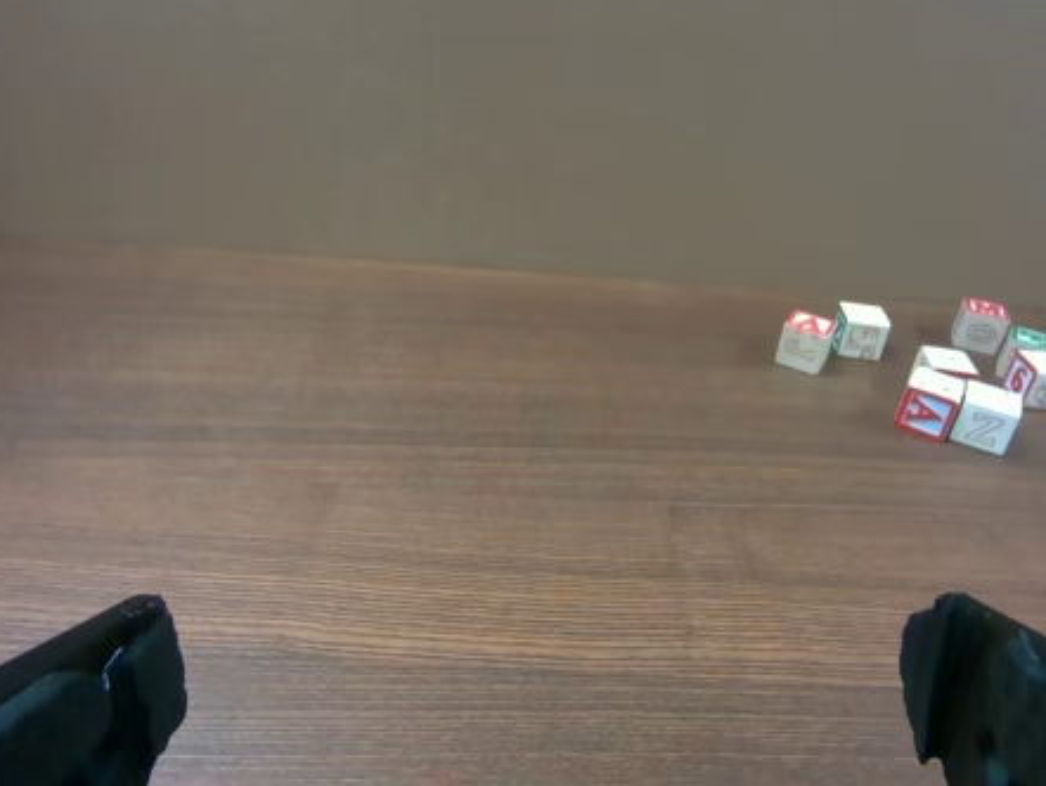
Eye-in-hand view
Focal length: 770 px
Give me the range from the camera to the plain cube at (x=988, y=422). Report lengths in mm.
441 mm
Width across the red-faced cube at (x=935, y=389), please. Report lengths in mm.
31 mm
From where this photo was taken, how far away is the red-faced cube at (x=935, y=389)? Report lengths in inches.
17.7 in
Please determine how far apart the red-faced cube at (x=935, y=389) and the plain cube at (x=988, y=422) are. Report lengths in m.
0.033 m
